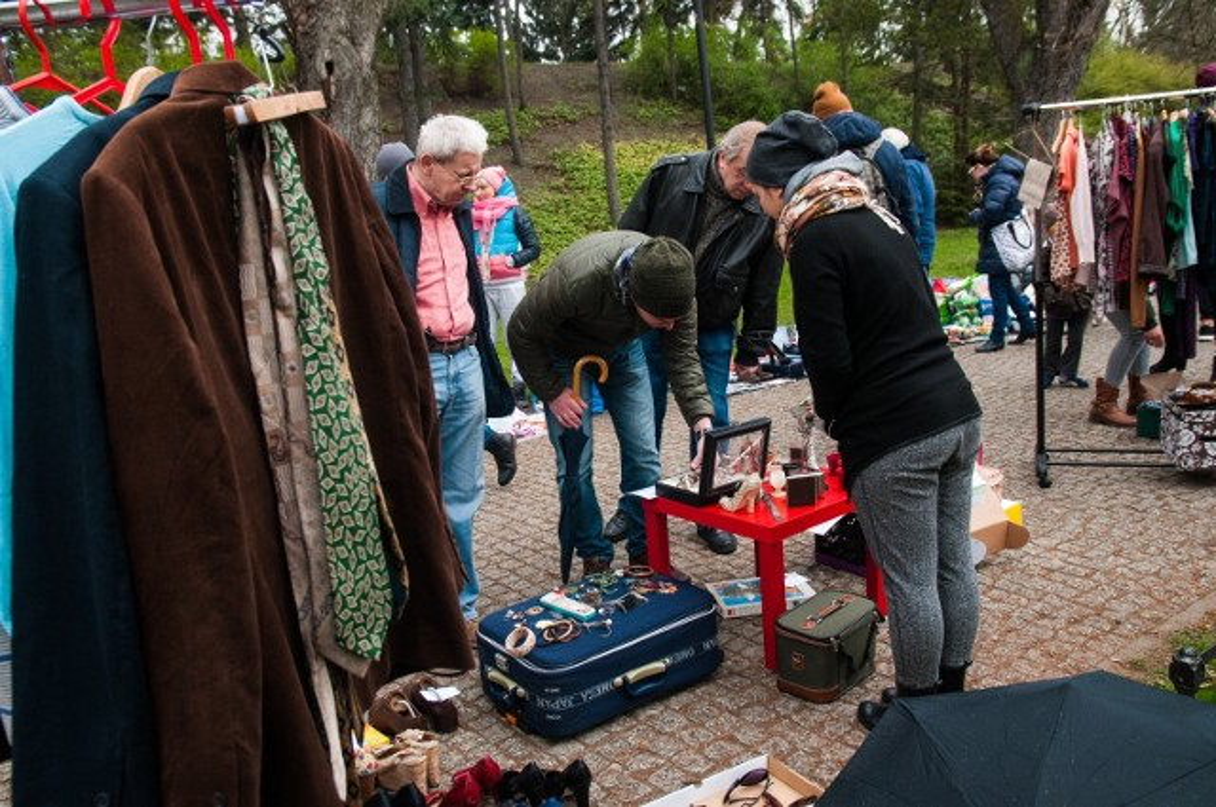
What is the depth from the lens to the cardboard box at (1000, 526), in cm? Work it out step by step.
Opposite edges: (976, 501), (1018, 549)
True size across the view ≈ 29.4 cm
Size in the image = √((1018 − 976)² + (549 − 501)²) = 64 px
Focal length ≈ 1040 px
Distance from the camera = focal length × true size / size in the image = 1040 × 29.4 / 64 = 477.8 cm
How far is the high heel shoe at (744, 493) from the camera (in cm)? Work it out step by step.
Opposite edges: (725, 510), (763, 479)
True size across the view ≈ 18.9 cm
Size in the image = √((763 − 725)² + (510 − 479)²) = 49 px
Distance from the camera = focal length × true size / size in the image = 1040 × 18.9 / 49 = 401.1 cm
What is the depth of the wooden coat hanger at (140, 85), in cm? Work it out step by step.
Opposite edges: (157, 67), (117, 108)
True size across the view ≈ 9.8 cm
Size in the image = √((157 − 117)² + (108 − 67)²) = 57 px
Distance from the camera = focal length × true size / size in the image = 1040 × 9.8 / 57 = 178.8 cm
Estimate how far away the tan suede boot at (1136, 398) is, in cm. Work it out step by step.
Opposite edges: (1135, 375), (1132, 416)
True size across the view ≈ 27.1 cm
Size in the image = √((1135 − 1132)² + (416 − 375)²) = 41 px
Distance from the camera = focal length × true size / size in the image = 1040 × 27.1 / 41 = 687.4 cm
